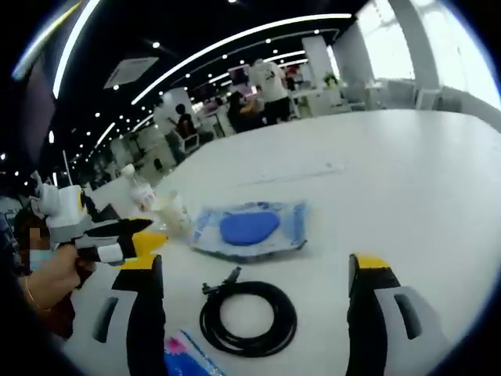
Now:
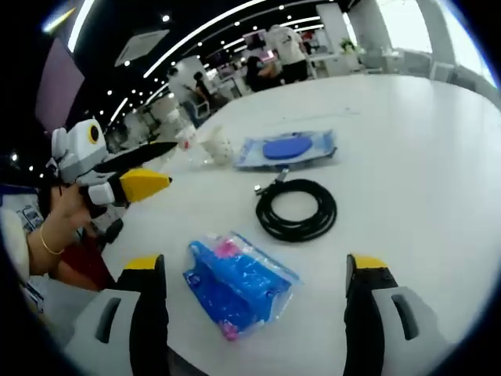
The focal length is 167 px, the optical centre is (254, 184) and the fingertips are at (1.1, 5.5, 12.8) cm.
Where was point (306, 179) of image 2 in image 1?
[264, 282]
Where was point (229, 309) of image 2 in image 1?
out of view
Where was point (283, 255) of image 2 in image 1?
[230, 367]
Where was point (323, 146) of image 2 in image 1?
[292, 231]
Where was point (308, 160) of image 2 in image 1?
[271, 253]
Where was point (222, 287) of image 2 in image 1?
out of view
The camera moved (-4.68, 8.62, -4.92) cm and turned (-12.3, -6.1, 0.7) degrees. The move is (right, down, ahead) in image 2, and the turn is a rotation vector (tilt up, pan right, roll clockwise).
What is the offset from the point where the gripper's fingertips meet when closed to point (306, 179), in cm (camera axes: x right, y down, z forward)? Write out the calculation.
In image 1: (264, 282)
Lens distortion: too large to triangulate
Estimated depth: about 24.1 cm
Right of the camera: about 7.9 cm
Down from the camera: about -0.7 cm
From the fingertips = (right, down, depth) - fingertips = (7.9, -0.7, 24.1) - (1.1, 5.5, 12.8) = (6.8, -6.2, 11.3) cm
Between the fingers? no
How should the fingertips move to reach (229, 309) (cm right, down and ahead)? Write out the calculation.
In image 1: out of view, so can't triangulate
Estimated depth: about 14.0 cm
Right of the camera: about -2.6 cm
Down from the camera: about 13.4 cm
From the fingertips = (right, down, depth) - fingertips = (-2.6, 13.4, 14.0) - (1.1, 5.5, 12.8) = (-3.7, 7.9, 1.2) cm
Between the fingers? no
